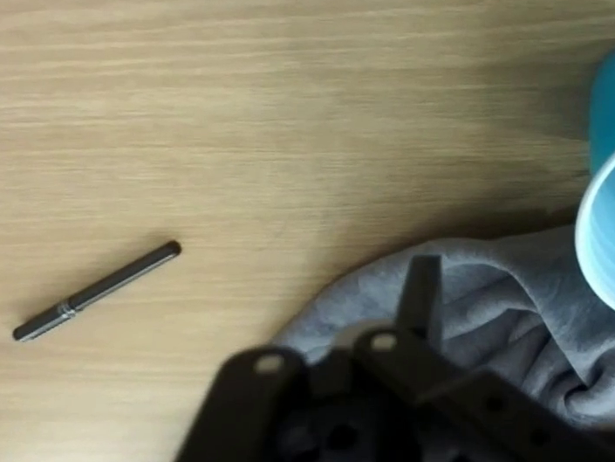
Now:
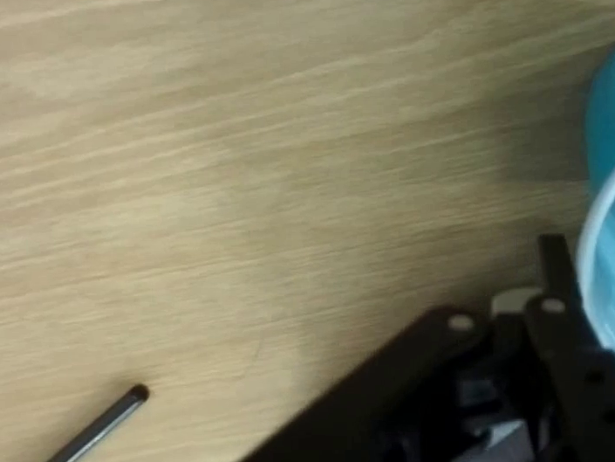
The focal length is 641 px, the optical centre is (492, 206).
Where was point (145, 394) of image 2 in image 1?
[178, 249]
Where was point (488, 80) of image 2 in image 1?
[520, 47]
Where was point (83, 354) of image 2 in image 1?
[131, 207]
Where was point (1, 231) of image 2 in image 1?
[85, 91]
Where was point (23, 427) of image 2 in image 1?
[63, 260]
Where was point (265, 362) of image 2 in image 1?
[285, 240]
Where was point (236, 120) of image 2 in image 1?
[310, 38]
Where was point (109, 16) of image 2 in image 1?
out of view
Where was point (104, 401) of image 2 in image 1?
[140, 250]
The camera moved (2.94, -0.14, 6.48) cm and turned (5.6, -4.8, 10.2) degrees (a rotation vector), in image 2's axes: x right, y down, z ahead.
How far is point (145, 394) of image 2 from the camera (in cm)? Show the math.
In image 1: (178, 249)
Lens distortion: small
With the camera's turn undone = (178, 249) rotated by (-5.6, 4.8, -10.2) degrees = (255, 359)
Shift in x = 255 - 145 = 110 px
Pixels from centre = 255 - 492 = -237 px
Depth = (focal length * move right - pixels from centre * move ahead) / shift = (641 * 2.94 - (-237) * 6.48) / 110 = (1884.54 - (-1535.76)) / 110 = 3420.3 / 110 = 31.1 cm
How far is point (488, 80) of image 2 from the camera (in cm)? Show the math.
In image 1: (520, 47)
Lens distortion: small
With the camera's turn undone = (520, 47) rotated by (-5.6, 4.8, -10.2) degrees = (550, 104)
Shift in x = 550 - 488 = 62 px
Pixels from centre = 550 - 492 = 58 px
Depth = (focal length * move right - pixels from centre * move ahead) / shift = (641 * 2.94 - 58 * 6.48) / 62 = (1884.54 - 375.84) / 62 = 1508.7 / 62 = 24.3 cm
